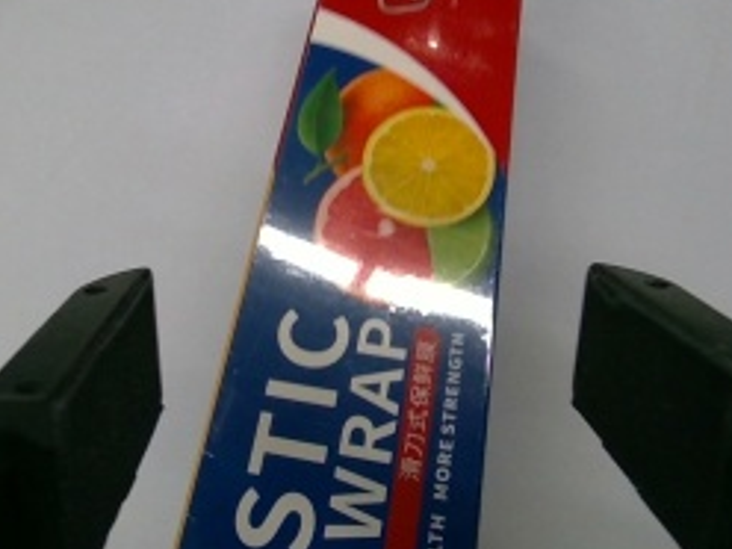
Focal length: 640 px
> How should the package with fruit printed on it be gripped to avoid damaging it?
Gently by its sides, without crushing it
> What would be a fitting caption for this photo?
Plastic wrap box between gripper jaws
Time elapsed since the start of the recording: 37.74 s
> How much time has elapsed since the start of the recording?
37.74 s
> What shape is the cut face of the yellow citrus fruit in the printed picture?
The cut face of the yellow fruit is round.
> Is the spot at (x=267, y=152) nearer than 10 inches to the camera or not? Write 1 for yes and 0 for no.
1
